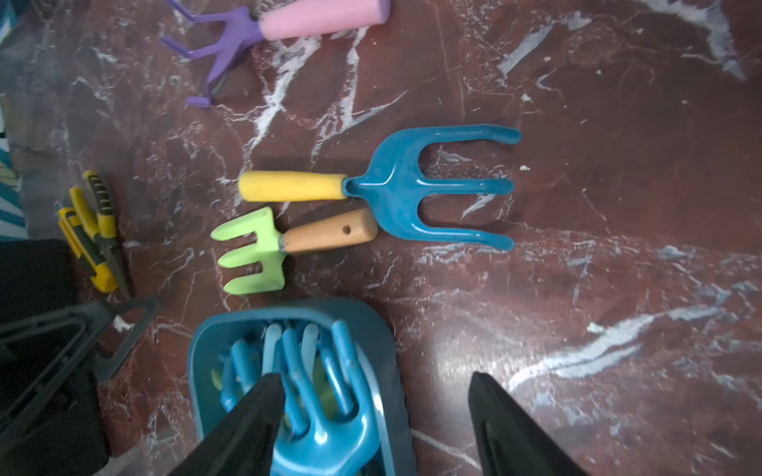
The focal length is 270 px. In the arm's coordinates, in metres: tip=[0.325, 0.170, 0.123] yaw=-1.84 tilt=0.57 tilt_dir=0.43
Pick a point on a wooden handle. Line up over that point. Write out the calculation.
Wooden handle: pixel (350, 229)
Spot straight below the gripper: (433, 301)
Gap right in the picture ≈ -0.054 m
Gap up in the picture ≈ 0.050 m
Picture right, in the arm's axes = (cos(yaw), sin(yaw)) = (cos(-1.84), sin(-1.84)) = (-0.266, -0.964)
Picture up, in the arm's axes = (-sin(yaw), cos(yaw)) = (0.964, -0.266)
Move = gap right * picture right + gap up * picture up = -0.054 * (-0.266, -0.964) + 0.050 * (0.964, -0.266) = (0.063, 0.039) m
New position = tip + move = (0.325, 0.170) + (0.063, 0.039) = (0.388, 0.209) m
Length of the move = sqrt(0.063^2 + 0.039^2) = 0.074 m
Lined up already (within 0.02 m)? 0.074 >= 0.02, so no
